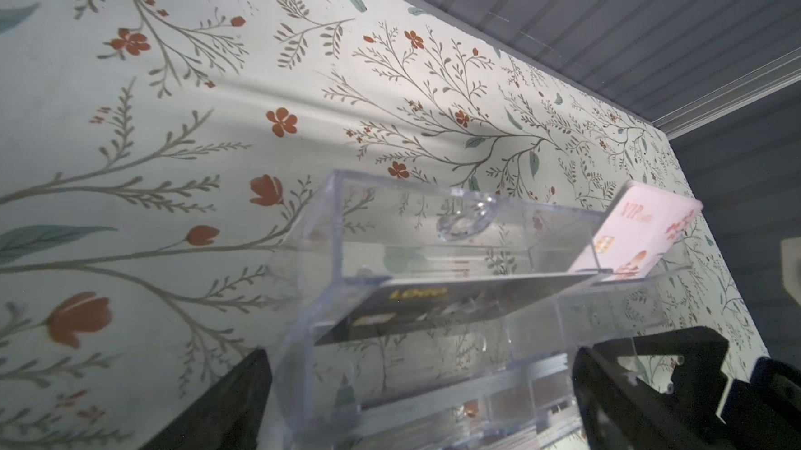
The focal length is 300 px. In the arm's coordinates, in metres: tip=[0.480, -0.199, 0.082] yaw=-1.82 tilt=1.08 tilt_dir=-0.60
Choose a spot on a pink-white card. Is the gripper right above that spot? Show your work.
Pink-white card: at (650, 215)
Where the gripper would land: (342, 370)
Gap right in the picture ≈ 0.120 m
Gap up in the picture ≈ 0.065 m
Picture right, in the arm's axes = (cos(yaw), sin(yaw)) = (cos(-1.82), sin(-1.82)) = (-0.247, -0.969)
Picture up, in the arm's axes = (-sin(yaw), cos(yaw)) = (0.969, -0.247)
Move = gap right × picture right + gap up × picture up = 0.120 × (-0.247, -0.969) + 0.065 × (0.969, -0.247) = (0.033, -0.132) m
Target = tip + move = (0.480, -0.199) + (0.033, -0.132) = (0.513, -0.331) m
Distance to move = √(0.033² + (-0.132)²) = 0.136 m
Lined up (within 0.02 m)? 0.136 ≥ 0.02, so no
